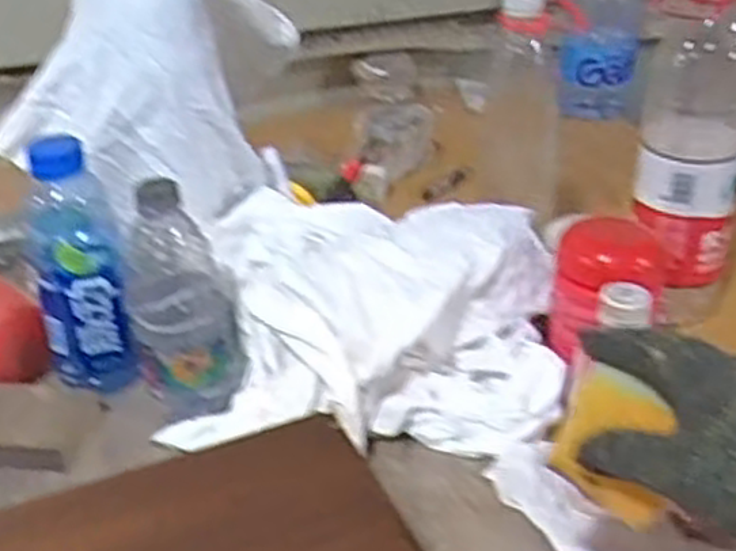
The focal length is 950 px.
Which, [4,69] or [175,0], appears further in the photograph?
[4,69]

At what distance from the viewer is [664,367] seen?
1.455 ft

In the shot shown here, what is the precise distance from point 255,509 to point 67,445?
0.241 meters

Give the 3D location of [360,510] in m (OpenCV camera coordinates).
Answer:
(-0.004, 0.123, 0.493)

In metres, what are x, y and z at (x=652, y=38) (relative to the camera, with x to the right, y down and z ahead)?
(0.350, -0.291, 1.175)

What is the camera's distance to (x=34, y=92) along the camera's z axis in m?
0.787

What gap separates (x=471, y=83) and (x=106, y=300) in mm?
678

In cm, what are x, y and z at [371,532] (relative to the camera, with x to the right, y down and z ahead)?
(0.2, 13.0, 47.7)

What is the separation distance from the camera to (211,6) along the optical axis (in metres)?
0.818

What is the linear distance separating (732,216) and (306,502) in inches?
17.73

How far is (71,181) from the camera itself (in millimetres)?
692

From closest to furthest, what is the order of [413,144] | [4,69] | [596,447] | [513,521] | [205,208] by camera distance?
[596,447]
[513,521]
[205,208]
[413,144]
[4,69]

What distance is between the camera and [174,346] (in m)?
0.694

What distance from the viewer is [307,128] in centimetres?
114.6

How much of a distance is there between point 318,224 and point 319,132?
37.2 centimetres

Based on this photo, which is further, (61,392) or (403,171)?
(403,171)

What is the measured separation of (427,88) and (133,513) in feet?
2.788

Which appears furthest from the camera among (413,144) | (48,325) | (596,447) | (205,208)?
(413,144)

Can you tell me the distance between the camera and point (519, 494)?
0.649m

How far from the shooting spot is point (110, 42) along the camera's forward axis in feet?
2.531

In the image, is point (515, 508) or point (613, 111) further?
point (613, 111)

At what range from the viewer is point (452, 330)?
726 millimetres

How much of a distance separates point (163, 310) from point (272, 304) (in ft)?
0.262
